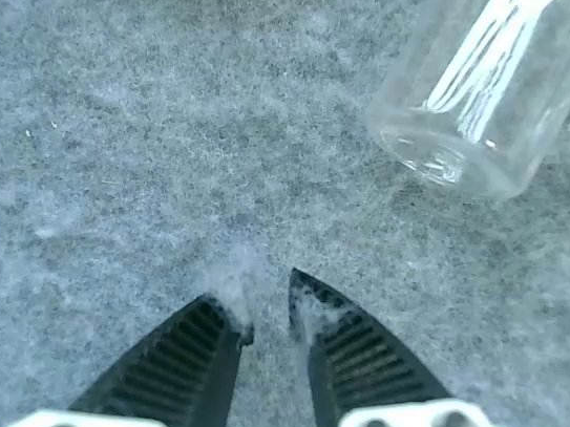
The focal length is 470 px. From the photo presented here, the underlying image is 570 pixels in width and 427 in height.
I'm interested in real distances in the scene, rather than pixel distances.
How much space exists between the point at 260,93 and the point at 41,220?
0.249 ft

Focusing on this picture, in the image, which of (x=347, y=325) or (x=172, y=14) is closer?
(x=347, y=325)

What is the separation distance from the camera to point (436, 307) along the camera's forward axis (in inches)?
5.28

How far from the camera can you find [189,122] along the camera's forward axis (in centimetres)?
14.1

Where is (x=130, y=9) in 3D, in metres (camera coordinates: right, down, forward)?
(-0.047, -0.063, 0.145)

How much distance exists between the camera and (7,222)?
141mm

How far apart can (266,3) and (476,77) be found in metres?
0.065

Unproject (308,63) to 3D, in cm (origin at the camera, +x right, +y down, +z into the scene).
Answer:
(0.7, -4.5, 14.1)

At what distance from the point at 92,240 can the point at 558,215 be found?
0.438 ft

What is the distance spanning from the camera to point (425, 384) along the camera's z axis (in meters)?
0.090

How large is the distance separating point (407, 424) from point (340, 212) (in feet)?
0.231

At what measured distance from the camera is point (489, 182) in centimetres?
13.7

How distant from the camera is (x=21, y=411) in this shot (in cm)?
13.6

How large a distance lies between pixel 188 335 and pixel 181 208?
44mm

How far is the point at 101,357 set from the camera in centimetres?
13.7

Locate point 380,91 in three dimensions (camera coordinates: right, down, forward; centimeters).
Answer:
(2.8, -3.6, 14.0)

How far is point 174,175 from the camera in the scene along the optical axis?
14.0 cm

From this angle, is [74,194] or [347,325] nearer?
[347,325]

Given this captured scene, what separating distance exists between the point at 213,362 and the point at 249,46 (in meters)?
0.092

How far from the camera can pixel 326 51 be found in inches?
5.57

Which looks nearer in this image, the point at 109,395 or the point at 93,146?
the point at 109,395
